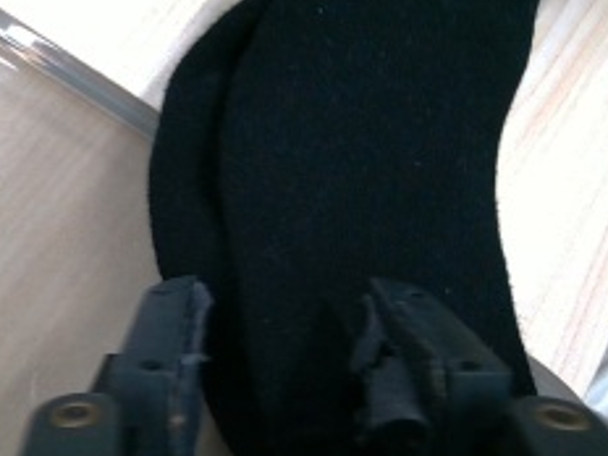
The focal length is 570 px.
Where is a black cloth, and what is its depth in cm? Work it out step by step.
Position in the image: (339, 95)
Opposite edges: (153, 235), (499, 246)
Size in the image = sqrt((499 - 153)^2 + (246 - 235)^2) = 346 px
True size: about 8.4 cm
Depth = focal length * true size / size in the image = 570 * 8.4 / 346 = 13.8 cm
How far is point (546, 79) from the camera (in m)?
0.16
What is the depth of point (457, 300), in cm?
12.9
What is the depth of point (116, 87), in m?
0.14
